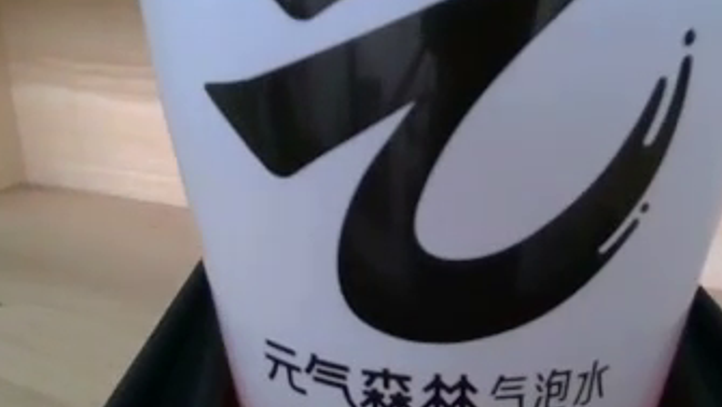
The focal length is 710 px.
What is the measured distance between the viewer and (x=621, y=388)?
0.252ft

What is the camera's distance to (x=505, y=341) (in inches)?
2.70

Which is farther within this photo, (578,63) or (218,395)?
(218,395)

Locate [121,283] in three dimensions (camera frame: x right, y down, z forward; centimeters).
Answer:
(-13.2, 4.5, 39.5)

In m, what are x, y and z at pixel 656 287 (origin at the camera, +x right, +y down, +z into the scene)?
(0.031, 0.009, 0.072)

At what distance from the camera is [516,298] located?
67mm

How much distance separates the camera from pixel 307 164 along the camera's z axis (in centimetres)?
6.4

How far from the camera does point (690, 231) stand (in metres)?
0.07

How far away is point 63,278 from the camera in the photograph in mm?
402

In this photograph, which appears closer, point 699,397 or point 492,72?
point 492,72

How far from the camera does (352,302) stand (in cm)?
6.9

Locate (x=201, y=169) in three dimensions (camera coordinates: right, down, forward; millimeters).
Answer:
(-16, -3, 72)

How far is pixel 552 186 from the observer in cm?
6.2

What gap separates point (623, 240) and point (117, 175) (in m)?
0.51

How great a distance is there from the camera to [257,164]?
0.07m

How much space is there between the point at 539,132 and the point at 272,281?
30 mm

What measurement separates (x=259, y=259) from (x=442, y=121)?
0.96 inches

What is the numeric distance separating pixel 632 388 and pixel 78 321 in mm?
326

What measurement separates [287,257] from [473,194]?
1.9 cm

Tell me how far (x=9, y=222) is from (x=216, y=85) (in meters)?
0.48
